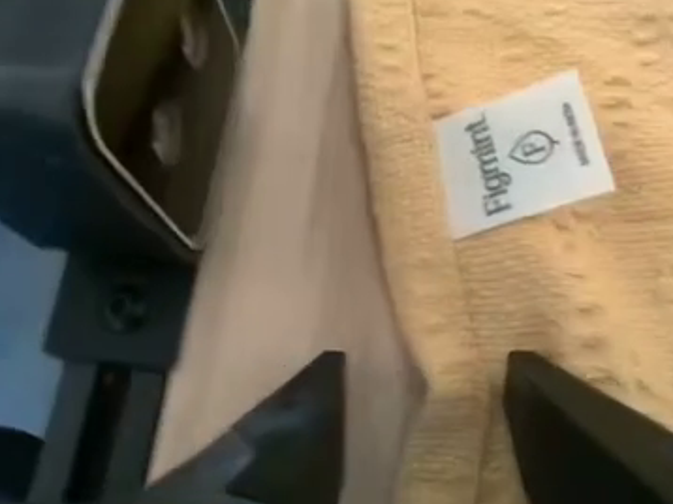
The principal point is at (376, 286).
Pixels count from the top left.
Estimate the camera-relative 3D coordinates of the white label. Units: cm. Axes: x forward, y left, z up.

(12.1, -2.9, 2.8)

